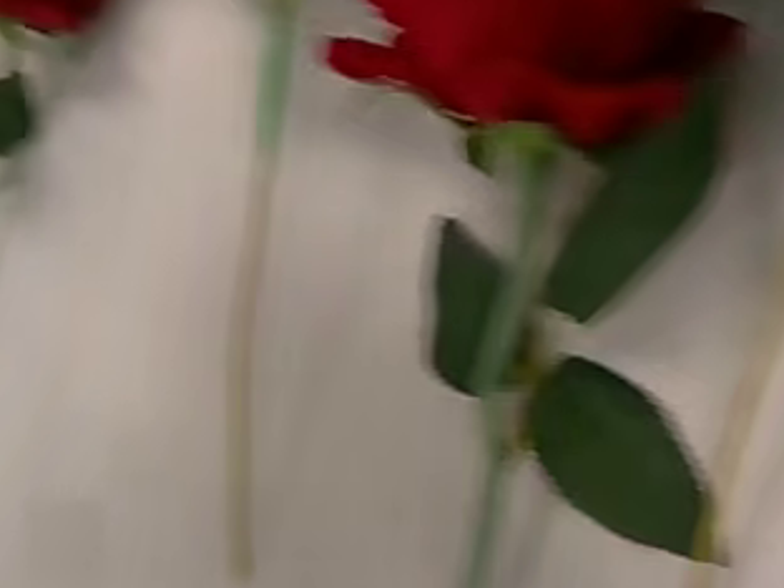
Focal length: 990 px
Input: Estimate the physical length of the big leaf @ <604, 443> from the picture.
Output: 49 millimetres
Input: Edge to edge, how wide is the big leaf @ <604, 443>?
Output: 30 millimetres
